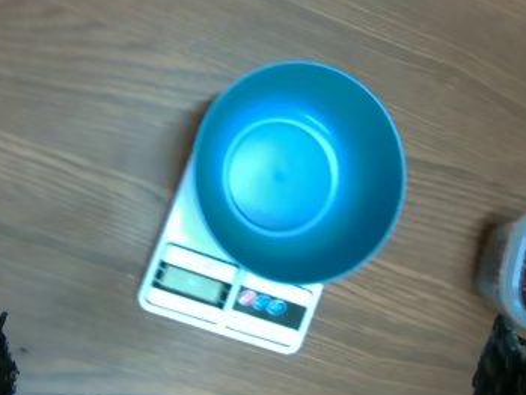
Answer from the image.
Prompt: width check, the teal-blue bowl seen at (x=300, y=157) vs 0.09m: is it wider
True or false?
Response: true

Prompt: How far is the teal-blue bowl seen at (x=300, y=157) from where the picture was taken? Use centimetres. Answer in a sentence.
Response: The teal-blue bowl seen at (x=300, y=157) appears at a camera distance of 43.9cm.

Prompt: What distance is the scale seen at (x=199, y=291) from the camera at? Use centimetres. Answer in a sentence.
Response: In camera coordinates, the scale seen at (x=199, y=291) has a depth of 42.8cm.

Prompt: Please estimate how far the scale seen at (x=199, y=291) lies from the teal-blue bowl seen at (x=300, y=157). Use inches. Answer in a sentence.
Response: The distance from the scale seen at (x=199, y=291) to the teal-blue bowl seen at (x=300, y=157) is 5.8in.

